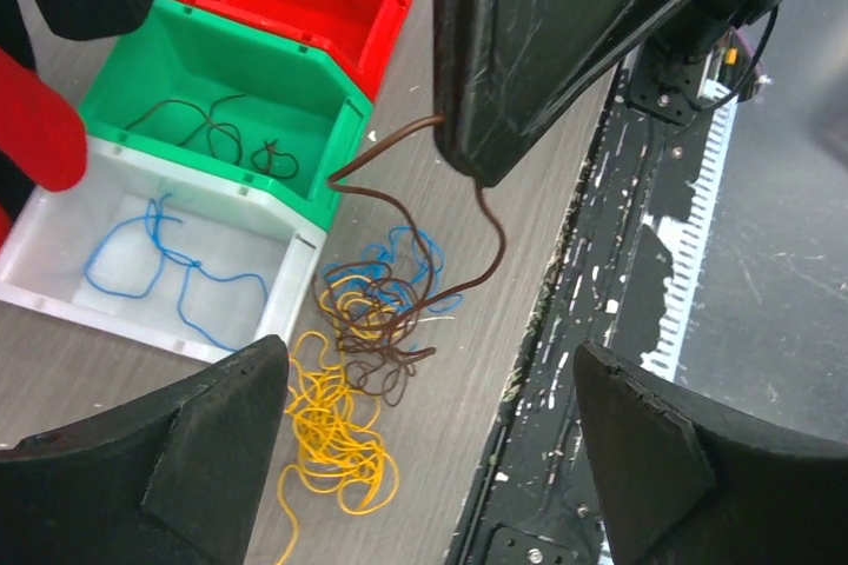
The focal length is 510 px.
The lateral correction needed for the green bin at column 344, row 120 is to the left.
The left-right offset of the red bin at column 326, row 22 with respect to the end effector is 101 millimeters left.
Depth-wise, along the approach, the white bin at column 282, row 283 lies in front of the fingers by 160 millimeters.
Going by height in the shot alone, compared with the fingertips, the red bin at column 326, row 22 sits higher.
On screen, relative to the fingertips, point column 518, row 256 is higher.
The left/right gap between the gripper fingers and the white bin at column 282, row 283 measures 111 millimeters left.
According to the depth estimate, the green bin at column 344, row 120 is 411 millimeters from the camera.
